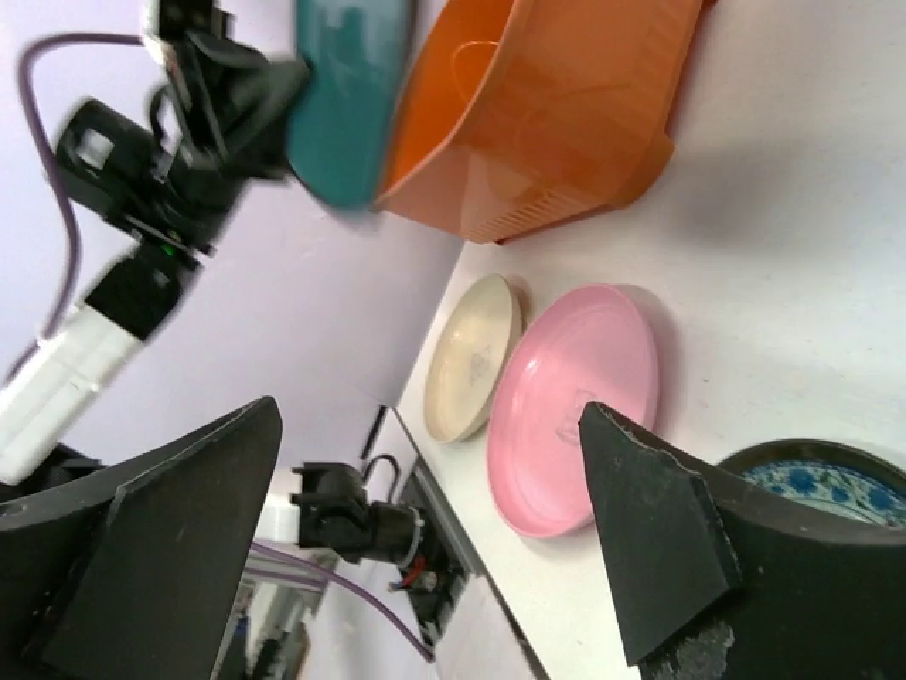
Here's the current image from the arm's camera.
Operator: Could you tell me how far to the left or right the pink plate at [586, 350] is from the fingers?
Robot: right 0.115 m
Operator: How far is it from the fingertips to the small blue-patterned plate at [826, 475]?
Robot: approximately 0.203 m
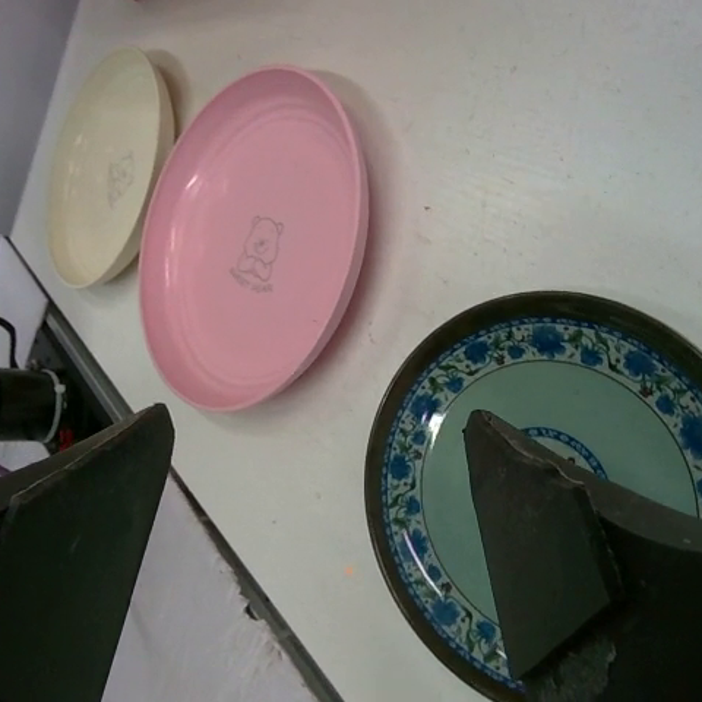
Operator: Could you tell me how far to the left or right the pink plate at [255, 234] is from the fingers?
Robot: left 0.048 m
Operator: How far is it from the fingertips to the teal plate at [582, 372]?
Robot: approximately 0.115 m
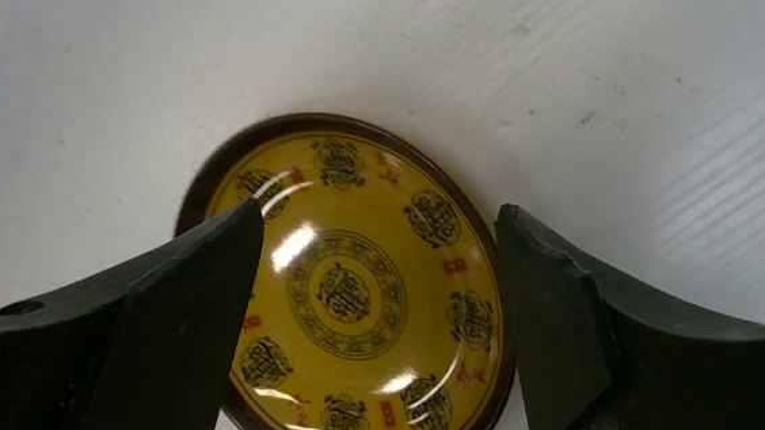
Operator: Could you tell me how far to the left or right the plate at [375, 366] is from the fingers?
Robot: left 0.004 m
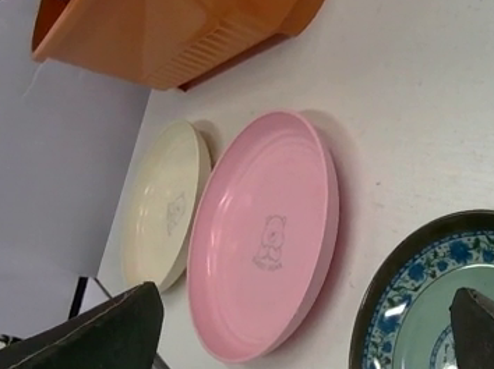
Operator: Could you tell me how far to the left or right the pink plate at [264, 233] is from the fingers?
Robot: left 0.048 m
